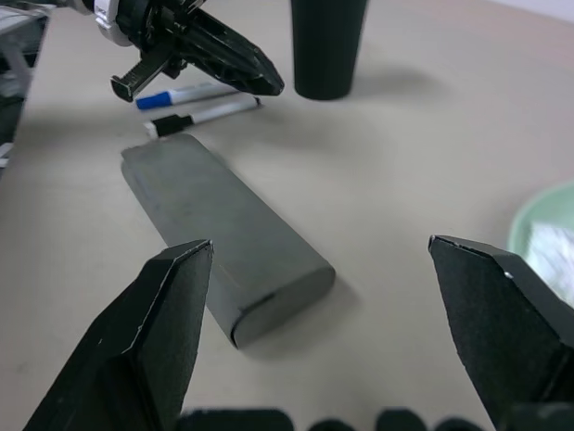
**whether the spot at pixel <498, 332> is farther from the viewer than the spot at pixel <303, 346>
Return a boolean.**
False

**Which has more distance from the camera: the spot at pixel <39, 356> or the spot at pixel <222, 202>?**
The spot at pixel <222, 202>.

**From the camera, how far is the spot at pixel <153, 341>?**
2.5 inches.

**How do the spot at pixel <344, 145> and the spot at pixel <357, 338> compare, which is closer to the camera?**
The spot at pixel <357, 338>.

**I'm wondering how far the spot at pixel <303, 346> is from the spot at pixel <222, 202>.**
3.7 inches.

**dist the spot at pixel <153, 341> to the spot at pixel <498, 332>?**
2.6 inches.

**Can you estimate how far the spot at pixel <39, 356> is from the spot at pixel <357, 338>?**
5.9 inches.

